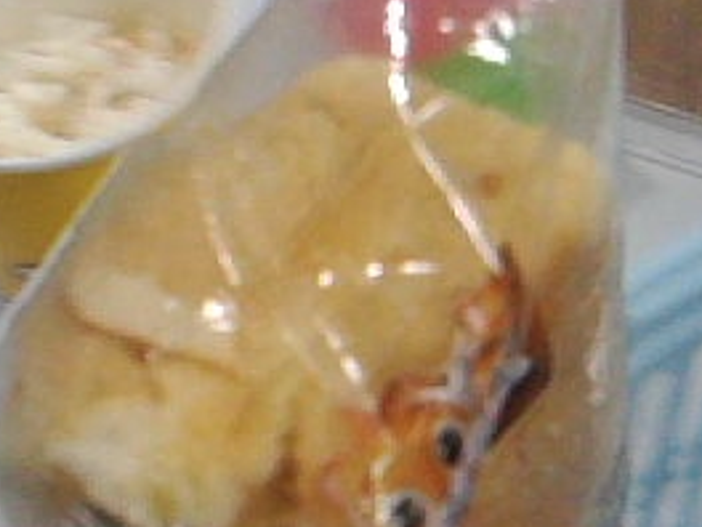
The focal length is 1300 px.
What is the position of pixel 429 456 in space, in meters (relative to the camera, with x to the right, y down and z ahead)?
(0.006, 0.014, 0.097)

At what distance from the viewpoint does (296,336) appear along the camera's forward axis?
0.100 metres

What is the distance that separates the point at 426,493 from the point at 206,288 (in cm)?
2.4

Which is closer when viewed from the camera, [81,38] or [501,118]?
[501,118]

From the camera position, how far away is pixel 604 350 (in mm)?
135

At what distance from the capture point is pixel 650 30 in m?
0.570

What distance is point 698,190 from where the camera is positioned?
0.572 meters

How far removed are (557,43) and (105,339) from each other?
0.050 m

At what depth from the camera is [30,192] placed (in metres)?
0.384

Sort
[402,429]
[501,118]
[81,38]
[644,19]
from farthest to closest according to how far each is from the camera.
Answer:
[644,19] → [81,38] → [501,118] → [402,429]

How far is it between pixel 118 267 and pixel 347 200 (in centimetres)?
2.0

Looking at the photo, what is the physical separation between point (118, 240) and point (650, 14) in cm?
48.8

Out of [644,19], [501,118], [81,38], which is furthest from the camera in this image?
[644,19]

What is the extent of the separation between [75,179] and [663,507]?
0.717 ft

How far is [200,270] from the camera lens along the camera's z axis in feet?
0.343

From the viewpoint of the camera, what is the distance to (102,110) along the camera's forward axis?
1.362ft

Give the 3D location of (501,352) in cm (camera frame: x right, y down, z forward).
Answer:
(1.2, 0.7, 10.7)

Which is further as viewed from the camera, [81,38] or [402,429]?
[81,38]

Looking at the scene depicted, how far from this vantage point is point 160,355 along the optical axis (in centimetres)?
9.9

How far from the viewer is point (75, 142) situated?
0.406m

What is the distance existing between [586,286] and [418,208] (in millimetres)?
22

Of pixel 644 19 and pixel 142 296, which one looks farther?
pixel 644 19

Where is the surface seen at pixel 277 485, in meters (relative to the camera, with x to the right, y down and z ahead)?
(-0.005, 0.016, 0.092)
